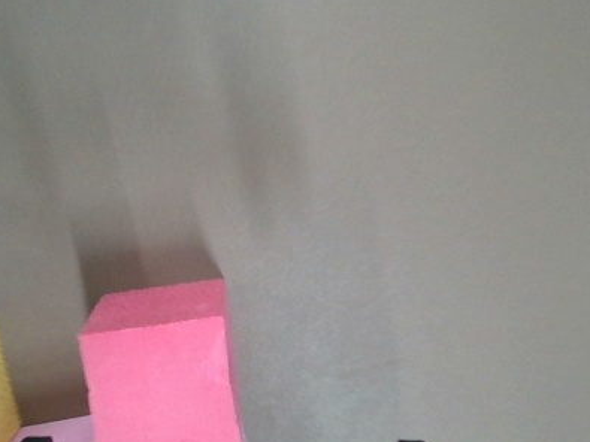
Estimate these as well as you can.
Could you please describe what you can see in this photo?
A bright pink block with a slightly rough, foam-like texture stands near the bottom left, in front of a plain grey surface with soft shadows on it. Parts of a yellow object and a light purple object show at the lower left edge. Small dark shapes also poke in along the bottom edge, and the rest of the view is empty.
Say the depth of point (305, 157). Roughly is fine.
27 centimeters
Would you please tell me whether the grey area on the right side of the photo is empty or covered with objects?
The grey area on the right is essentially empty, apart from a small dark shape at the bottom edge.
For the red cube at (154, 377) and point (138, 296), whose distance to the camera is larger?
Point (138, 296)
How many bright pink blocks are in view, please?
There is one bright pink block in view.
